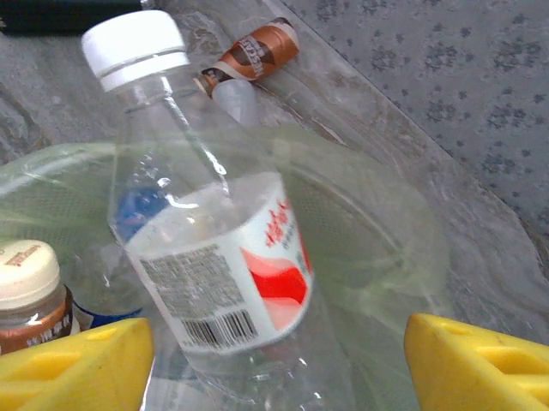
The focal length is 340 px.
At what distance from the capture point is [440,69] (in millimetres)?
447

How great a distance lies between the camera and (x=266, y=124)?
0.477m

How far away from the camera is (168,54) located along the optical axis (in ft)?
0.374

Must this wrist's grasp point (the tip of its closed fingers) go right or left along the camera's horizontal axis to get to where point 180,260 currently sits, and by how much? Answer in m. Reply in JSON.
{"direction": "left", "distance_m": 0.033}

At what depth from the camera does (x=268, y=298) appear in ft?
0.399

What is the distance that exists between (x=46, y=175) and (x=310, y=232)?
0.451 ft

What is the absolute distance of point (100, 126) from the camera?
17.11 inches

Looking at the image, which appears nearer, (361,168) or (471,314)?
(361,168)

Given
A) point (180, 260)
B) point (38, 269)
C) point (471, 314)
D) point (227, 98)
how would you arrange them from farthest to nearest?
1. point (471, 314)
2. point (227, 98)
3. point (38, 269)
4. point (180, 260)

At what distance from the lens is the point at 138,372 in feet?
0.280

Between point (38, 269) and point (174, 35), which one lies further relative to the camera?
point (38, 269)

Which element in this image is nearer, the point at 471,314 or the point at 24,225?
the point at 24,225

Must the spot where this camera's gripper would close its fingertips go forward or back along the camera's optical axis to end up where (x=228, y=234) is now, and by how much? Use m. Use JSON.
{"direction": "forward", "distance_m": 0.019}

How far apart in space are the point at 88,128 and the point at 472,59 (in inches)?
19.36

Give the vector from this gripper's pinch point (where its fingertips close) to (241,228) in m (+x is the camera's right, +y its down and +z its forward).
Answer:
(-0.013, -0.028, 0.021)

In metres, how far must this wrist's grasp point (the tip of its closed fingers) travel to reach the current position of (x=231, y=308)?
0.031

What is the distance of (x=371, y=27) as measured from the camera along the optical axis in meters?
0.472

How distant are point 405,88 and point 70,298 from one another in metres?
0.506

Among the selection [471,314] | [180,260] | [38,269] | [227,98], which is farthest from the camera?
[471,314]

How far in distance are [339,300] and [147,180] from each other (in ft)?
0.471

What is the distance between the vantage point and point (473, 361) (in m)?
0.065

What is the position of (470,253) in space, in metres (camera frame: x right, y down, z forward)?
(0.287, 0.070, 0.490)

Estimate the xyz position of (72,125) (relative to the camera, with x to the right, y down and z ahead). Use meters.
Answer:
(-0.262, -0.104, 0.428)

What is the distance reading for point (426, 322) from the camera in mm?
83

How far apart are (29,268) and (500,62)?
487 millimetres

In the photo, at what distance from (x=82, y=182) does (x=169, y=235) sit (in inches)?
3.20

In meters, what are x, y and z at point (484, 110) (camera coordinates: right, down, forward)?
(0.281, -0.129, 0.446)
